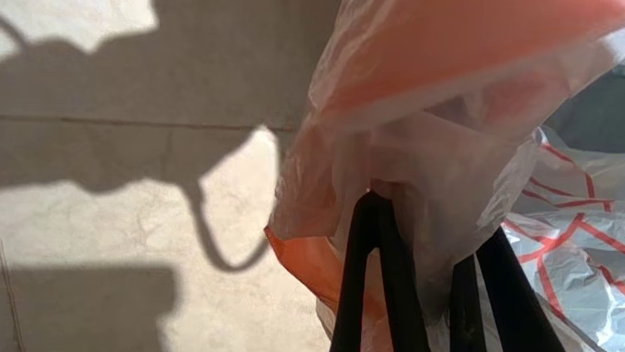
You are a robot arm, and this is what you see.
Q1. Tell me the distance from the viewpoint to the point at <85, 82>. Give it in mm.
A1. 394 mm

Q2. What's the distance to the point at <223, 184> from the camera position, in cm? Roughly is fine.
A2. 43 cm

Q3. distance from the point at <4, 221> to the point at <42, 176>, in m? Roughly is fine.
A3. 0.05 m

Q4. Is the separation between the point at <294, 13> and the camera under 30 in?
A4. Yes

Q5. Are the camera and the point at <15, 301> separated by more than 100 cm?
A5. No

